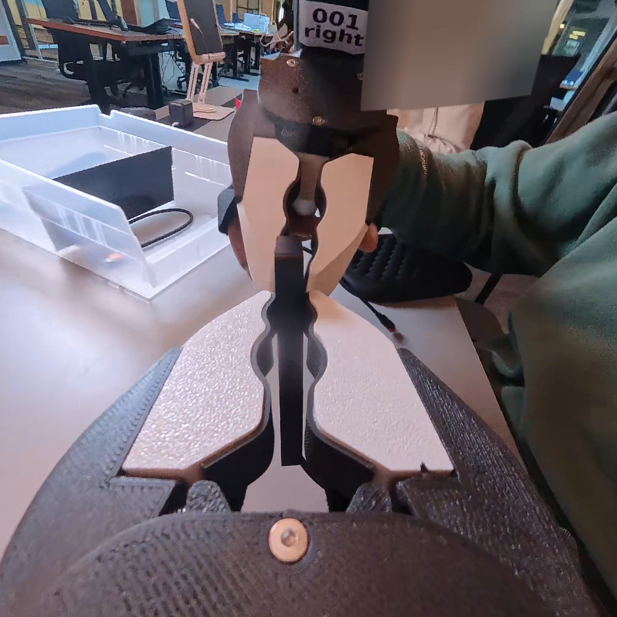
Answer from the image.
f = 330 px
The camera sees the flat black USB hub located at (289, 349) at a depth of 13.1 cm.
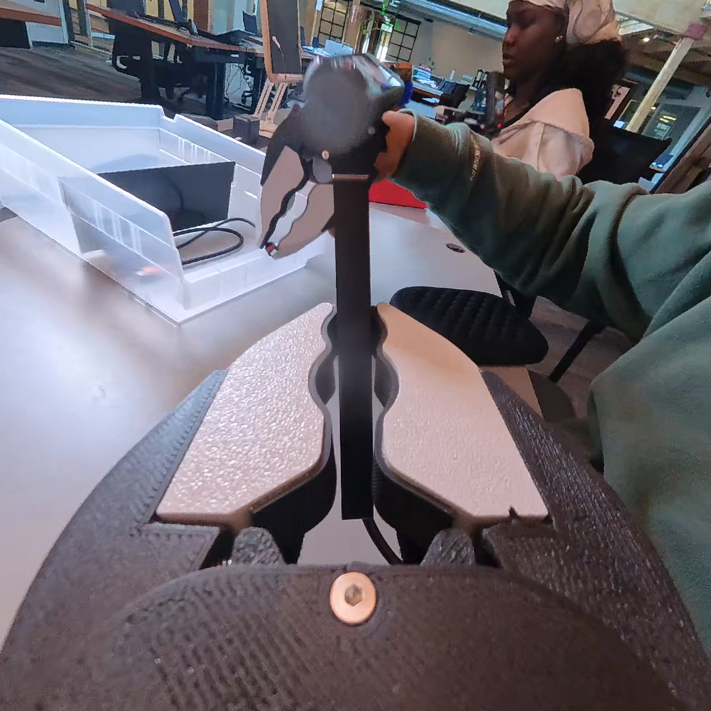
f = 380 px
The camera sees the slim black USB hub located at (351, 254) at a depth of 11.1 cm.
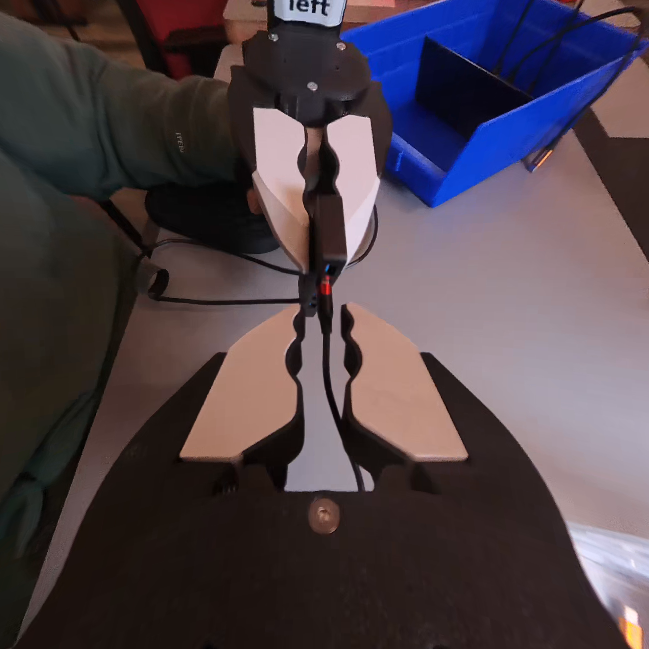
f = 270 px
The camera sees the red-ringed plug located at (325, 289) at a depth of 12.7 cm.
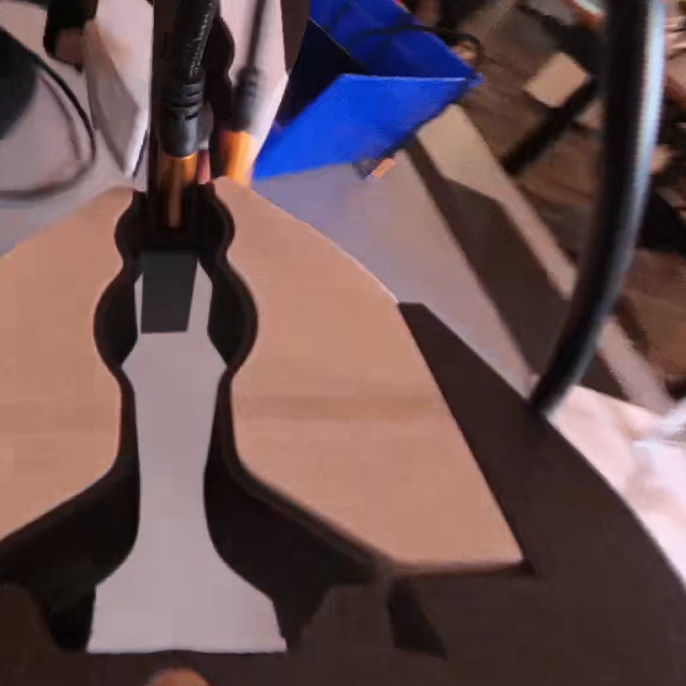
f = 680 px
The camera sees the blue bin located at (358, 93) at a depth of 44.2 cm.
